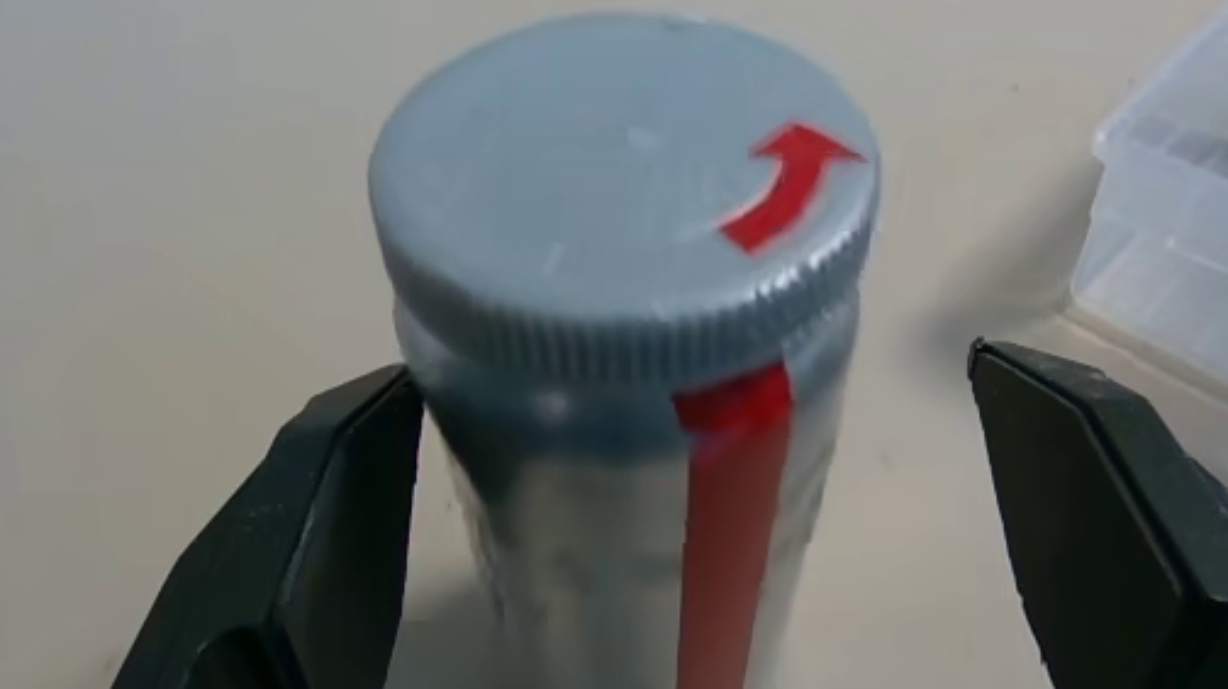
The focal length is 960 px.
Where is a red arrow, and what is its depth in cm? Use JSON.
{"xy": [802, 152], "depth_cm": 9.8}
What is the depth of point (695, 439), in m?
0.10
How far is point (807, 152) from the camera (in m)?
0.10
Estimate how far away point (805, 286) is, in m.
0.09
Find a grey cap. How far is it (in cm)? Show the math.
Position in the image: (617, 195)
Opposite edges: (371, 190), (875, 206)
Apparent size = sqrt((875 - 371)^2 + (206 - 190)^2) = 504 px
True size: about 5.1 cm
Depth = focal length * true size / apparent size = 960 * 5.1 / 504 = 9.7 cm
